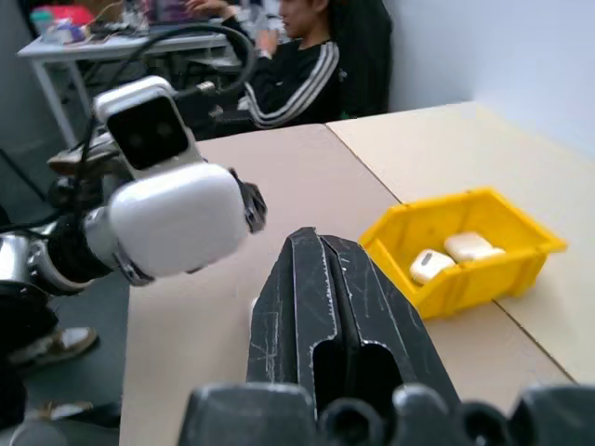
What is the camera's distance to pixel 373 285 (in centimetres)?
6.9

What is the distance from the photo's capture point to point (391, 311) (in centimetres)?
6.5

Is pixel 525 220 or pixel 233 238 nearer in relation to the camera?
pixel 233 238

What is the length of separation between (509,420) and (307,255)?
0.138 ft

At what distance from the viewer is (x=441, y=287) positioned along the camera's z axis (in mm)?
329

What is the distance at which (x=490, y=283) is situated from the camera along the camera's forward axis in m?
0.361

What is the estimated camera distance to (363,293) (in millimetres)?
67

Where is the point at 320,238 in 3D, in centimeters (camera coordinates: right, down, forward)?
(0.6, 0.4, 8.4)

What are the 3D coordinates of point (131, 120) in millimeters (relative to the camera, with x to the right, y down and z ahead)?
(-95, -59, 212)

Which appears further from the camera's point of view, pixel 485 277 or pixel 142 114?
pixel 485 277

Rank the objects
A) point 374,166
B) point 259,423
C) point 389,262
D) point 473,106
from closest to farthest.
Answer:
point 259,423
point 389,262
point 374,166
point 473,106

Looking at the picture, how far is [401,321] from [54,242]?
1.088ft

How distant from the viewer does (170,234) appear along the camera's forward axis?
16.7 cm

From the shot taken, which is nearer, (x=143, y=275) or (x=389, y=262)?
(x=143, y=275)

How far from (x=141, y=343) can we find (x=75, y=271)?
110mm

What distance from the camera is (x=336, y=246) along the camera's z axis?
0.080 meters

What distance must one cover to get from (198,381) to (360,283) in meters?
0.327

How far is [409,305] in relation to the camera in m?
0.067

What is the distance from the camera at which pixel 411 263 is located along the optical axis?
1.408ft

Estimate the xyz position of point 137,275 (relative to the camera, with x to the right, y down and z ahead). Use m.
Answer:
(-0.126, 0.044, 0.293)

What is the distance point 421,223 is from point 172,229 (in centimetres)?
31.6

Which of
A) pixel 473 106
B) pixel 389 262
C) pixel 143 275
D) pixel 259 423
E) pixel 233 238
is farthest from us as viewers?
pixel 473 106

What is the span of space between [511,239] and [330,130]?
0.474m
